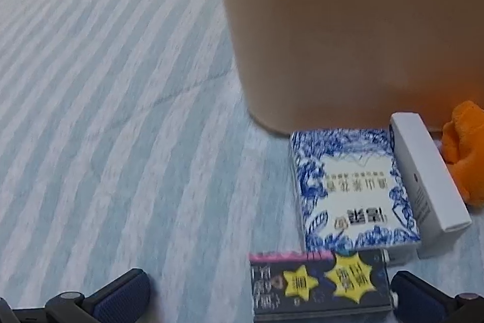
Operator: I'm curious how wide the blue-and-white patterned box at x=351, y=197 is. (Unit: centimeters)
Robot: 4.5 centimeters
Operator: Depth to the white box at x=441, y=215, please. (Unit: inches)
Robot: 5.1 inches
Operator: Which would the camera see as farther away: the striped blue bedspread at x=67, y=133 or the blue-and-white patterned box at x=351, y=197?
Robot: the striped blue bedspread
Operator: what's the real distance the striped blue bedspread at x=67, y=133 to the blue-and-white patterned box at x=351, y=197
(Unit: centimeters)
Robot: 16.7 centimeters
